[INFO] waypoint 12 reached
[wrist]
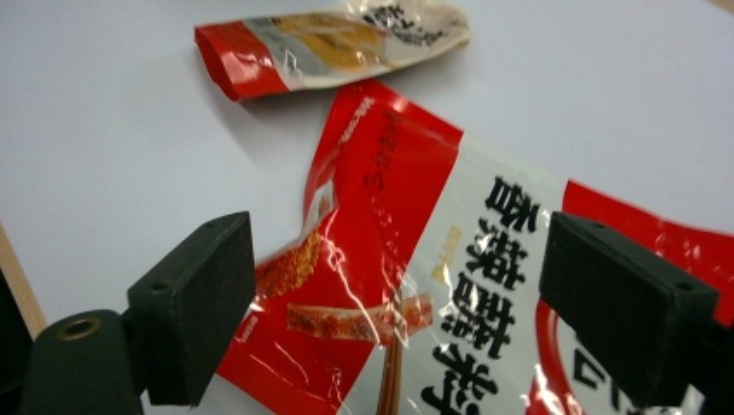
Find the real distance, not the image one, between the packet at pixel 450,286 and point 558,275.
Best guess: 5.6 cm.
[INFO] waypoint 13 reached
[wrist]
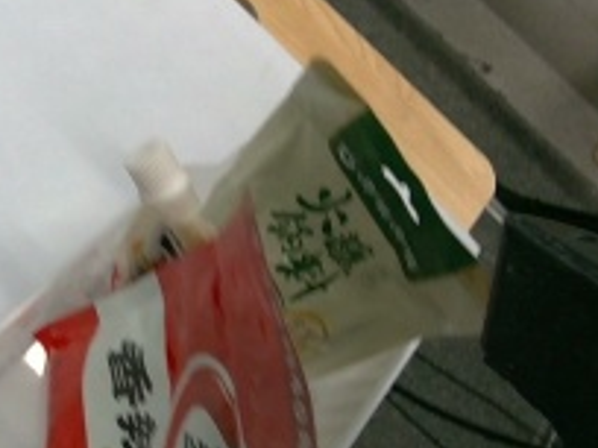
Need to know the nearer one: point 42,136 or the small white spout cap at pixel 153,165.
Closer: the small white spout cap at pixel 153,165
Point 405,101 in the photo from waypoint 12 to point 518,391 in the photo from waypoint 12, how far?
About 13.8 cm, straight-line.
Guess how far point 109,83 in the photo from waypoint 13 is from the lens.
39.5 cm, roughly.
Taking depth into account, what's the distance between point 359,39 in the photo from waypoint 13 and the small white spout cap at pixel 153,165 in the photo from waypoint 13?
Around 36.8 cm.
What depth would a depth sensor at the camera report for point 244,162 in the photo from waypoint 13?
Looks like 32.0 cm.
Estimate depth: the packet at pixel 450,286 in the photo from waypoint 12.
Approximately 14.3 cm.
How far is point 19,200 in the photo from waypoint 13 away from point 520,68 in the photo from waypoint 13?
It's about 145.6 cm.
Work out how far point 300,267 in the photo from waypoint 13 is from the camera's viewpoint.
Around 32.7 cm.
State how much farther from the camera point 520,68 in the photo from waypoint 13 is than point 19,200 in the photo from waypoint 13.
Roughly 124.9 cm farther from the camera.
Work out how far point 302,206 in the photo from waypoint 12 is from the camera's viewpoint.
Maybe 16.6 cm.
